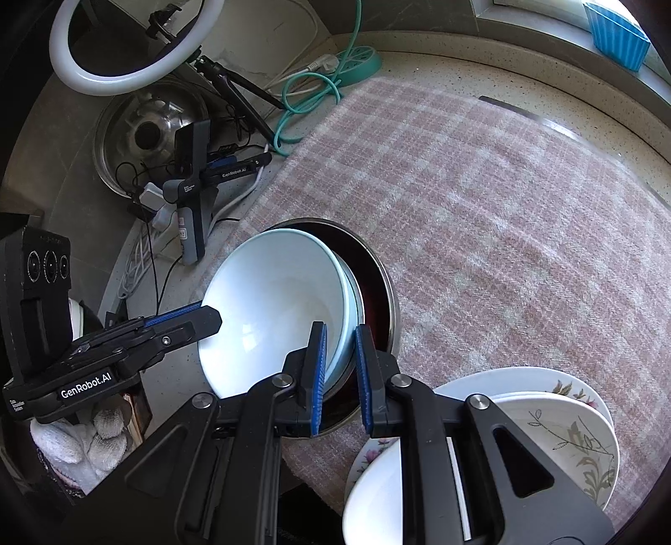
1. When you look at this picture and think about how far things are from the camera, which would you say is nearer, pixel (360, 78) or pixel (458, 346)? Answer in a sentence.
The nearer to the camera, of pixel (360, 78) and pixel (458, 346), is pixel (458, 346).
2. Pixel (252, 347) is how far from pixel (385, 488)? Report lengths in cm. Answer in a sentence.
The segment joining pixel (385, 488) and pixel (252, 347) has a length of 12.8 cm.
3. How far off is pixel (487, 123) from whoever took this picture? Report lengths in cm. Answer in a sentence.
Measured from the camera, pixel (487, 123) is 20.4 cm away.
4. Tell me the distance between the camera and pixel (252, 339). Report lengths in cm. Answer in a sentence.
The photo places pixel (252, 339) at a depth of 16.6 cm.
5. In this photo, does pixel (299, 257) lie less than 30 cm from the point the shot was taken from?
yes
6. What depth would a depth sensor at the camera report for pixel (385, 488)? Report lengths in cm. Answer in a sentence.
The distance from the camera to pixel (385, 488) is 11.3 cm.
7. For this image, determine the depth of pixel (252, 347). Report lengths in cm. Answer in a sentence.
The camera is separated from pixel (252, 347) by 16.4 cm.
